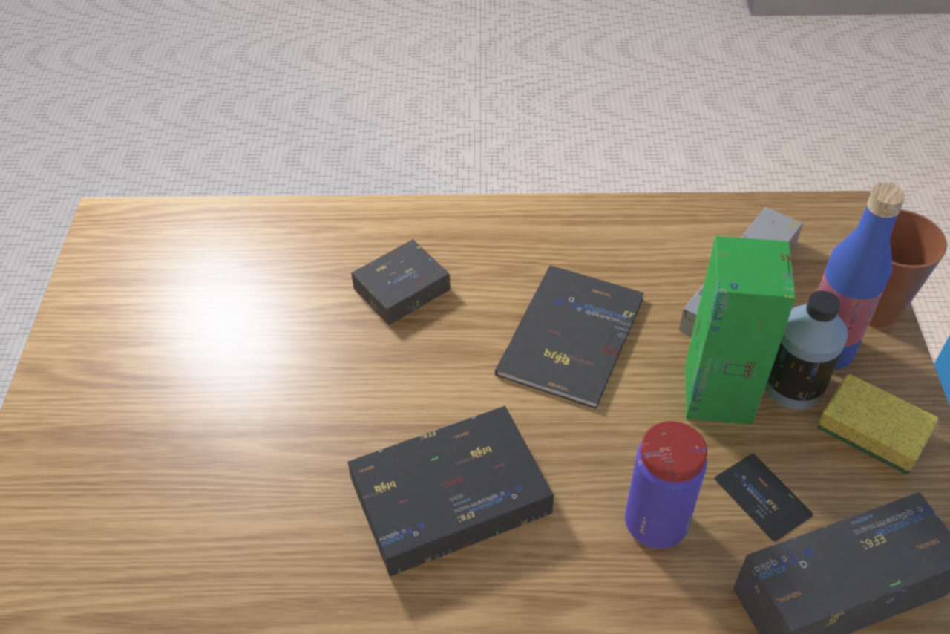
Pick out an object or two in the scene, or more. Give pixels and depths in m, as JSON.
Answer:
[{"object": "bottle", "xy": [807, 353], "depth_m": 0.994}]

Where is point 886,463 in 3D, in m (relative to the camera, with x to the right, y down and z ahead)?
(0.416, 0.148, 1.014)

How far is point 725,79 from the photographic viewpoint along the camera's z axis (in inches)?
110.76

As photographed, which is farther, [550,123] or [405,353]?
[550,123]

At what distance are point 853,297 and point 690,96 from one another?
73.53 inches

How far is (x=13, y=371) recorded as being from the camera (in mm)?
2174

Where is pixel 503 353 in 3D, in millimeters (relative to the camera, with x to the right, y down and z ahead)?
(31, 40, 1105)

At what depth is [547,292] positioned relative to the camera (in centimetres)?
116.2

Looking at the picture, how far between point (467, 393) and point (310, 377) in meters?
0.174

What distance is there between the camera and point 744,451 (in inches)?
40.53

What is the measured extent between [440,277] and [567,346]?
168 mm

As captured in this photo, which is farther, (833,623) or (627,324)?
(627,324)

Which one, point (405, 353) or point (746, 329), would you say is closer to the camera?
point (746, 329)

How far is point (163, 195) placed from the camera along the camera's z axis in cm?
253.4

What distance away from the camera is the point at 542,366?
42.98 inches

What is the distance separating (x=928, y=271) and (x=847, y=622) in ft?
1.289

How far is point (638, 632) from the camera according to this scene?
90.5 cm

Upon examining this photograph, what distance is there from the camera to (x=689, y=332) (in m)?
1.126
